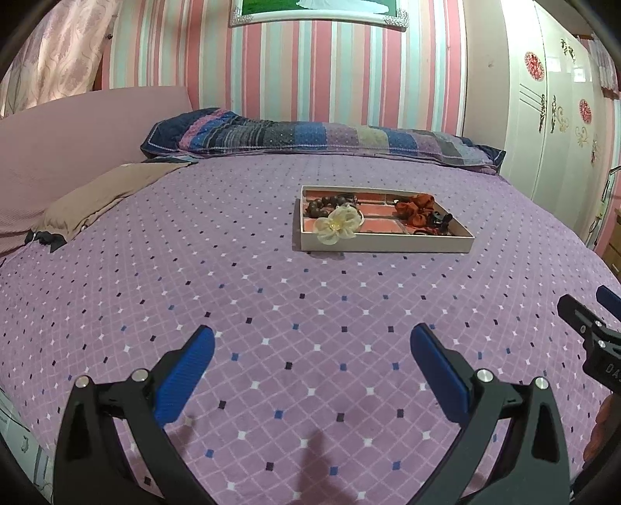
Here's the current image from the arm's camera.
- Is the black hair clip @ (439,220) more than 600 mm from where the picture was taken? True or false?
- False
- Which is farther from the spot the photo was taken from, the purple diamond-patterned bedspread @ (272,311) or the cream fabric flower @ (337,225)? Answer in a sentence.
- Given the purple diamond-patterned bedspread @ (272,311) and the cream fabric flower @ (337,225), the farther one from the lens is the cream fabric flower.
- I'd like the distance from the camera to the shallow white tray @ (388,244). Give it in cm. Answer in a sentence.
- The shallow white tray @ (388,244) has a depth from the camera of 38.0 cm.
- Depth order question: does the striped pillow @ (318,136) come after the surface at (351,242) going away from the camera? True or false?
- True
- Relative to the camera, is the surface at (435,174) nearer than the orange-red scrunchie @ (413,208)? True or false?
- False
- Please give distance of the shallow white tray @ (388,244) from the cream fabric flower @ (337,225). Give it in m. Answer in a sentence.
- A string stretched from the shallow white tray @ (388,244) to the cream fabric flower @ (337,225) would measure 0.093 m.
